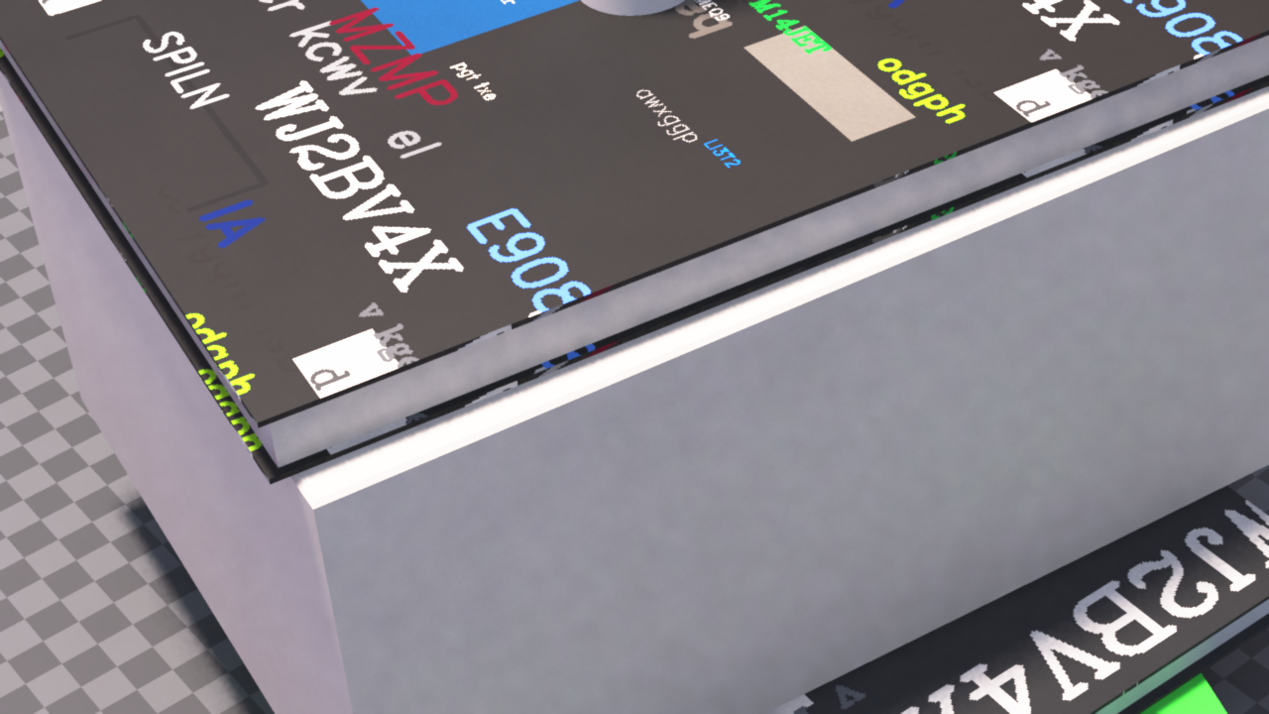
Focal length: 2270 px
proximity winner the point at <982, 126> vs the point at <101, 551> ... the point at <982, 126>
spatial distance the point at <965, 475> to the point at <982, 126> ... 6.6 centimetres
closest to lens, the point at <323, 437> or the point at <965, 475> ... the point at <323, 437>
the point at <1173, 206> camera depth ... 37.7 centimetres
